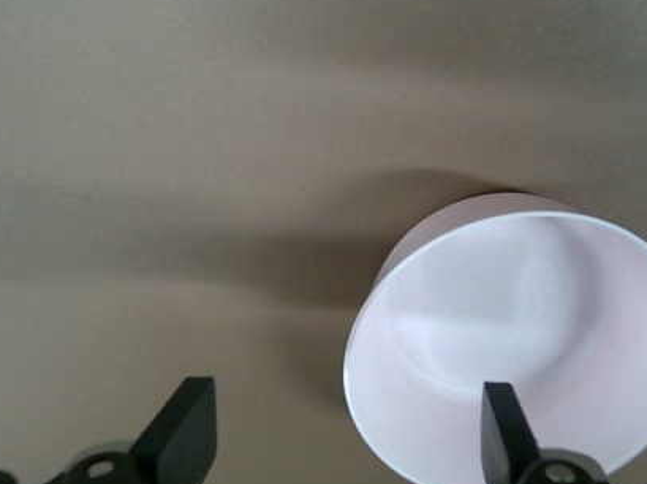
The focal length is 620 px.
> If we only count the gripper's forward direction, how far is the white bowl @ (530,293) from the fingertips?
8.8 centimetres
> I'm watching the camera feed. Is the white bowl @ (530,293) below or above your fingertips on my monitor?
above
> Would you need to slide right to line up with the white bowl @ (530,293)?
yes
